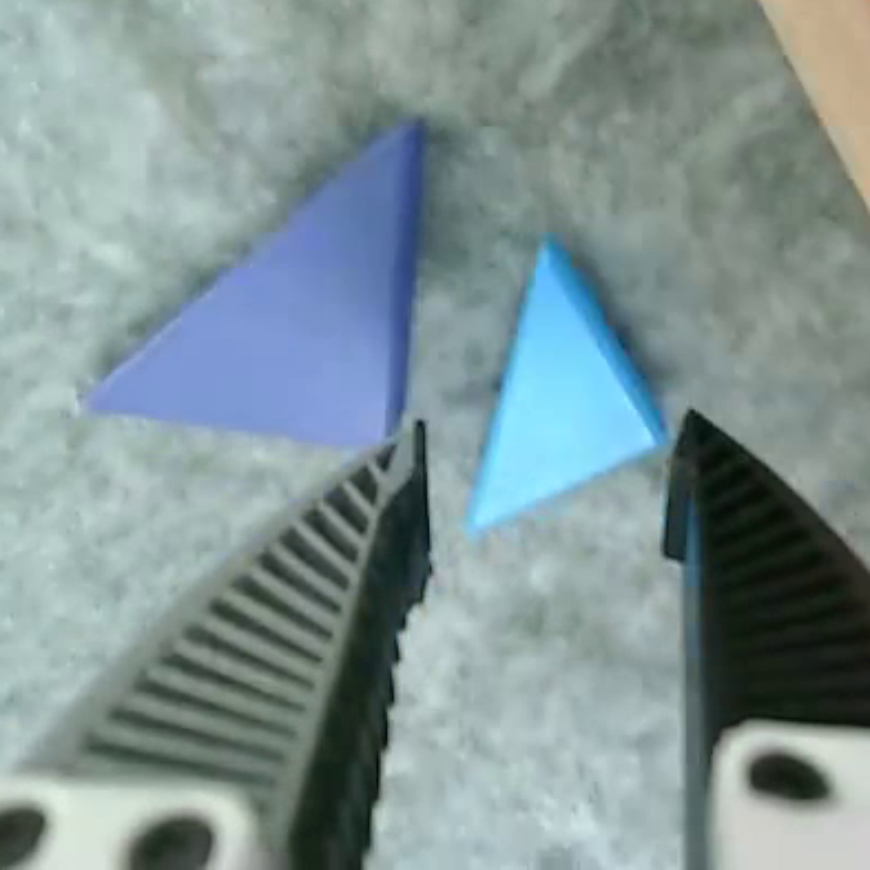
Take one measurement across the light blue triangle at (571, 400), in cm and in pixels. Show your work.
Physical size ≈ 2.3 cm
Edges: (504, 383), (662, 425)
Size in pixels = √((662 - 504)² + (425 - 383)²) = 163 px
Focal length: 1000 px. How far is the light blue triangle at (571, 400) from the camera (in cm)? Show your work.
Distance = focal length × physical size / size in pixels = 1000 × 2.3 / 163 = 14.1 cm
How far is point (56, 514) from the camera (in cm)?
16.1
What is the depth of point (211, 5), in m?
0.131
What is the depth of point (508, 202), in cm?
13.9
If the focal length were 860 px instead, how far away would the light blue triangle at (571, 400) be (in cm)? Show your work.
Distance = focal length × physical size / size in pixels = 860 × 2.3 / 163 = 12.1 cm
